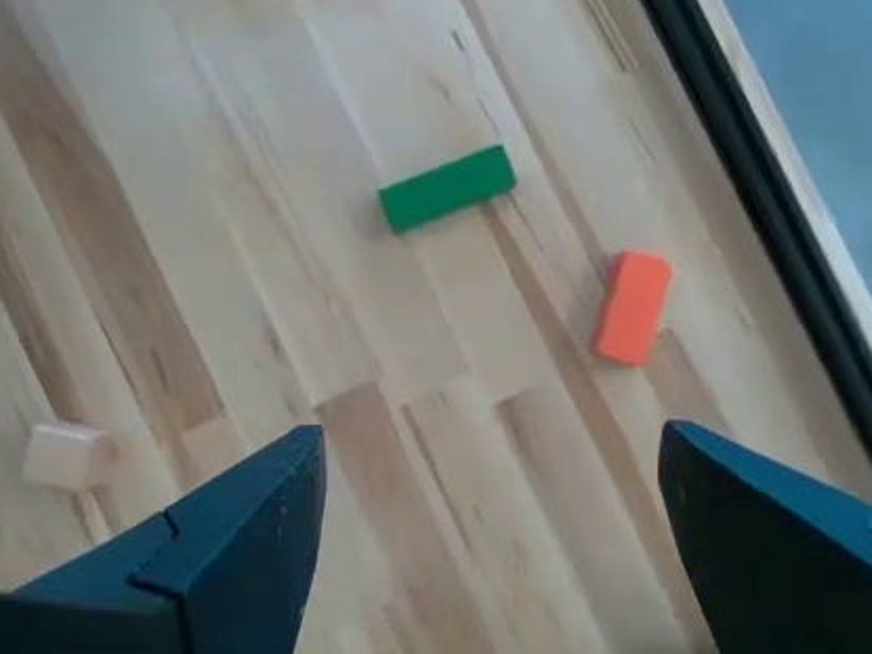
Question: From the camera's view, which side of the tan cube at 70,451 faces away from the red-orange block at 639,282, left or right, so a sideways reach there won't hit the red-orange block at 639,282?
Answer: left

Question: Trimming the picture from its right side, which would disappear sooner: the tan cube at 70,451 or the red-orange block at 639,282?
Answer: the red-orange block

